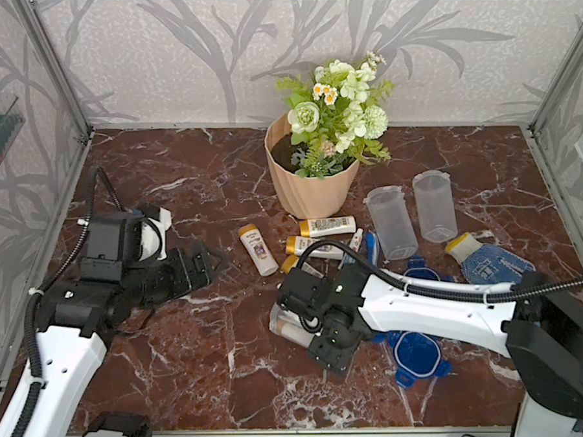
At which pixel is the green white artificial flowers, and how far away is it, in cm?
(342, 116), 86.1 cm
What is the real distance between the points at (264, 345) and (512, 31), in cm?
85.8
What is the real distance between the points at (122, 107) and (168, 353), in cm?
64.8
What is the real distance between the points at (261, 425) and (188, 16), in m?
0.81
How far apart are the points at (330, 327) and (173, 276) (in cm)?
22.6
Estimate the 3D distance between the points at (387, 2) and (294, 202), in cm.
47.0
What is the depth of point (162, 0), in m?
1.01
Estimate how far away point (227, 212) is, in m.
1.07
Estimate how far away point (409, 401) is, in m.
0.82
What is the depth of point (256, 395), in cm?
82.5
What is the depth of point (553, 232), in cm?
103.7
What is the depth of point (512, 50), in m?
1.10
